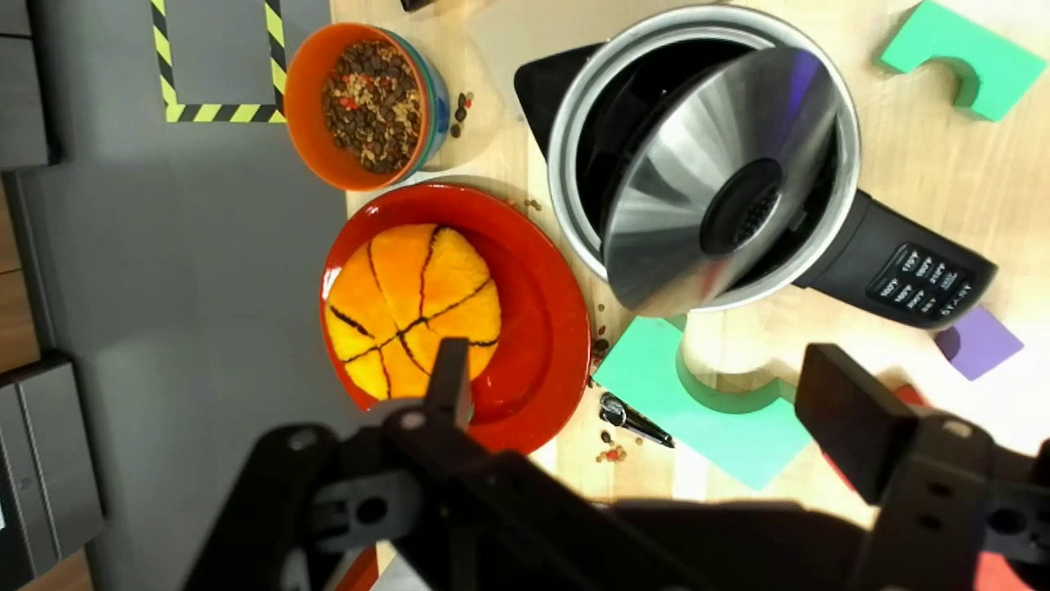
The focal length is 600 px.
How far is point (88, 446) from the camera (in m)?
2.266
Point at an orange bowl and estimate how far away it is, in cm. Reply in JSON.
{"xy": [311, 107], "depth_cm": 47.6}
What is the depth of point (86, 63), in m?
1.830
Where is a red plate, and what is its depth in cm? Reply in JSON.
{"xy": [540, 329], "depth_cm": 50.6}
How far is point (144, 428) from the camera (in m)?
2.194
